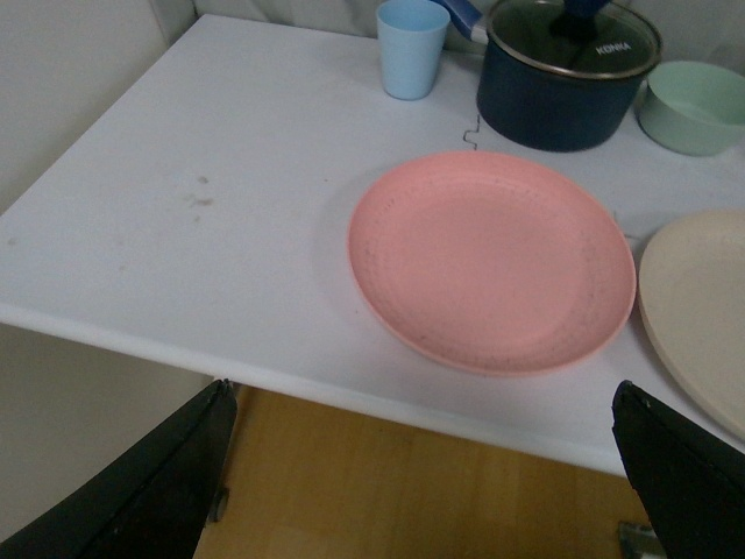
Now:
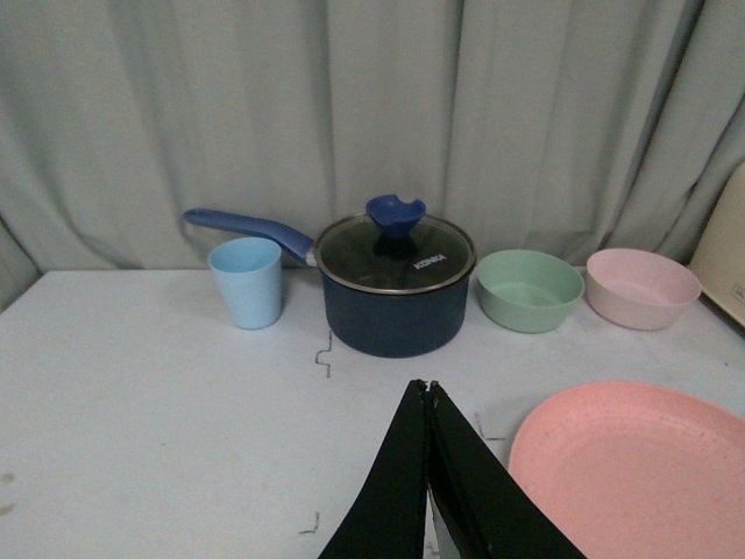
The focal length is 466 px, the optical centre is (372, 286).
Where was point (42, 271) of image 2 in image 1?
[199, 13]
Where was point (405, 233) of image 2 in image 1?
[590, 14]
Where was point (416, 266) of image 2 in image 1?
[597, 49]
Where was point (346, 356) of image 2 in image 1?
[492, 140]
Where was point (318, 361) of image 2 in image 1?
[465, 139]
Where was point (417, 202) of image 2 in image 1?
out of view
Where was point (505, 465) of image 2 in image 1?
[637, 260]
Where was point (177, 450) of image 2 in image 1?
[338, 186]
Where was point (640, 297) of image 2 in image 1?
out of view
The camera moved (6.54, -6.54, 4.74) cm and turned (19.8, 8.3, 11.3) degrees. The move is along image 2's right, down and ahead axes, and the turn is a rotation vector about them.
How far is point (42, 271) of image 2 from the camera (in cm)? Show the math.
Same point in image 1: (199, 13)
Lens distortion: small
Without the rotation = (199, 13) rotated by (-19.8, -8.3, -11.3) degrees = (110, 229)
Parallax in x = 110 - 42 = 68 px
Pixels from centre = 110 - 372 = -262 px
Depth = (focal length · move right - pixels from centre · move ahead) / parallax = (466 · 6.54 - (-262) · 4.74) / 68 = (3047.64 - (-1241.88)) / 68 = 4289.52 / 68 = 63.1 cm
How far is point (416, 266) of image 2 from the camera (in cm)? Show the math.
Same point in image 1: (597, 49)
Lens distortion: small
Without the rotation = (597, 49) rotated by (-19.8, -8.3, -11.3) degrees = (472, 207)
Parallax in y = 207 - 266 = -59 px
Pixels from centre = 207 - 286 = -79 px
Depth = (focal length · move down - pixels from centre · move ahead) / parallax = (466 · (-6.54) - (-79) · 4.74) / (-59) = (-3047.64 - (-374.46)) / (-59) = -2673.18 / (-59) = 45.3 cm
